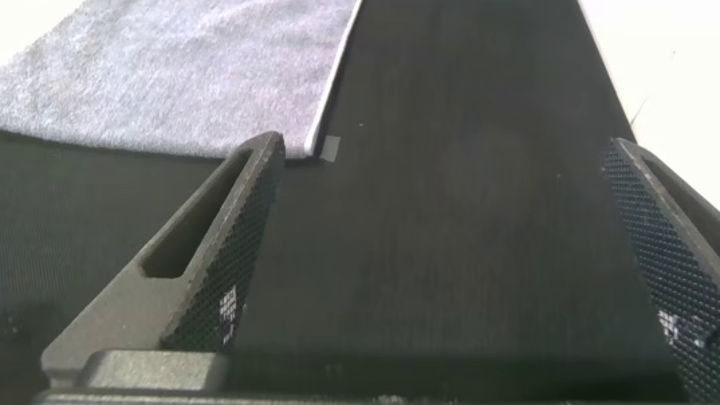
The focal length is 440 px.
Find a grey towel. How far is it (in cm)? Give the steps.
Pixel: (169, 50)
Opposite edges: (36, 40), (338, 67)
Apparent size = √((338 − 36)² + (67 − 40)²) = 303 px
Real size ≈ 32.7 cm
Depth = focal length × real size ÷ apparent size = 440 × 32.7 ÷ 303 = 47.5 cm
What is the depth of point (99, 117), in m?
0.404
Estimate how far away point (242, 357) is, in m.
0.281
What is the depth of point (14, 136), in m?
0.395
